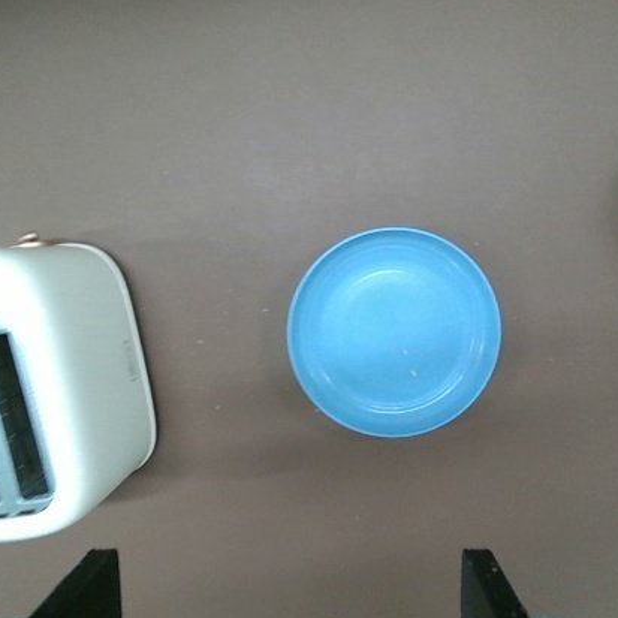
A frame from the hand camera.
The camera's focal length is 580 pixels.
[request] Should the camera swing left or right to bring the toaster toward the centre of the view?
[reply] Left.
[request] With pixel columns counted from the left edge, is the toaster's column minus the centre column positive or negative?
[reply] Negative.
